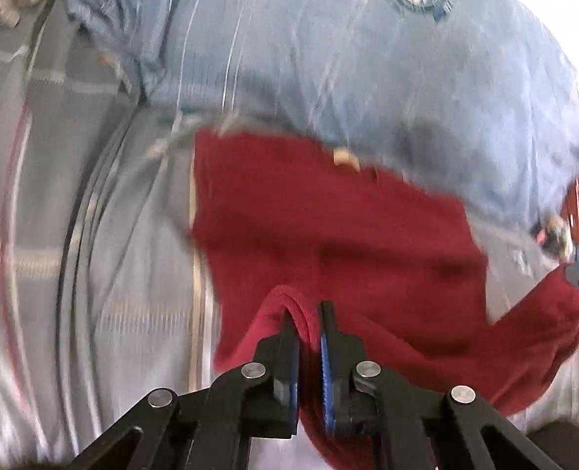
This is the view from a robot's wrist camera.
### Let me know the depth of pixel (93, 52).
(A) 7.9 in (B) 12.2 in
B

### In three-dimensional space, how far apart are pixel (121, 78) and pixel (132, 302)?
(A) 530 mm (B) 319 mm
B

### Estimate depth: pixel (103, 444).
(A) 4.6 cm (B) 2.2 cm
A

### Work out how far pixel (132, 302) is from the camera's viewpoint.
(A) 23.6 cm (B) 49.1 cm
A

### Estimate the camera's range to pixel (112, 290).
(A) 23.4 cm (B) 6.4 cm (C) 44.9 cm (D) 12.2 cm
A

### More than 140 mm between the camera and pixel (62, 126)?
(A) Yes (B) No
A

